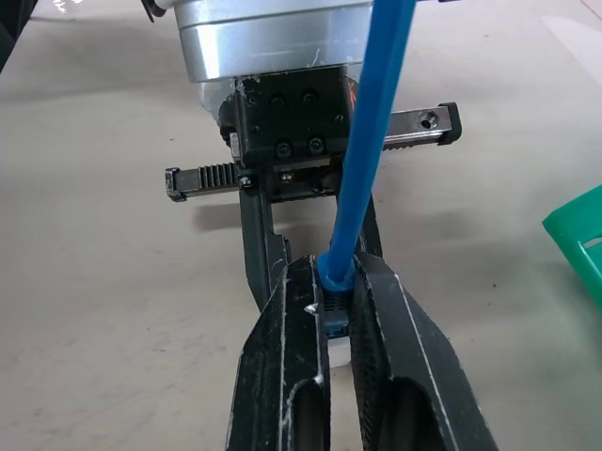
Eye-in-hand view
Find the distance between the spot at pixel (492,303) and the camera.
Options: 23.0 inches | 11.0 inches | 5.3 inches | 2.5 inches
5.3 inches
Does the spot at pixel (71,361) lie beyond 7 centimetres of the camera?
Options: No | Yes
Yes
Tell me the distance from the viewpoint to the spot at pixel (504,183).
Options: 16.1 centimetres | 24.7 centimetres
16.1 centimetres
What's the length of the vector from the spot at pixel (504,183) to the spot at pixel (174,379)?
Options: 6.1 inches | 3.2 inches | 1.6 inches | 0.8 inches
6.1 inches
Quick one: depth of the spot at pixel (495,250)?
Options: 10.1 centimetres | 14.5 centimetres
14.5 centimetres
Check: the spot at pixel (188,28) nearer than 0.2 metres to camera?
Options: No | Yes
Yes
